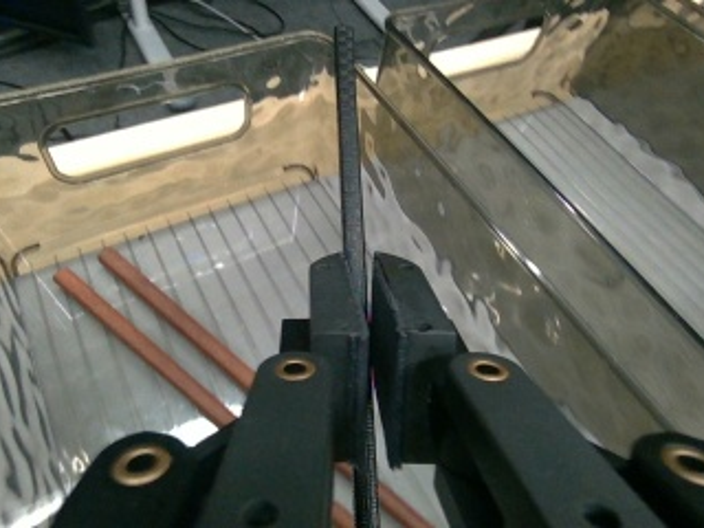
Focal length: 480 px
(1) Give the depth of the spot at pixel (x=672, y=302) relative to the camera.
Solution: The spot at pixel (x=672, y=302) sits about 0.243 m away.
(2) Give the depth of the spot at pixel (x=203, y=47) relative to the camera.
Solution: The spot at pixel (x=203, y=47) sits about 1.375 m away.
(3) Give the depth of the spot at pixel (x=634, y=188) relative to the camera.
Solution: The spot at pixel (x=634, y=188) sits about 0.286 m away.
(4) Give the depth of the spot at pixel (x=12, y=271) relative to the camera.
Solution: The spot at pixel (x=12, y=271) sits about 0.192 m away.
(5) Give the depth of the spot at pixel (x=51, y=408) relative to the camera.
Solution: The spot at pixel (x=51, y=408) sits about 0.167 m away.
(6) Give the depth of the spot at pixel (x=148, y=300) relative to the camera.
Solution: The spot at pixel (x=148, y=300) sits about 0.193 m away.
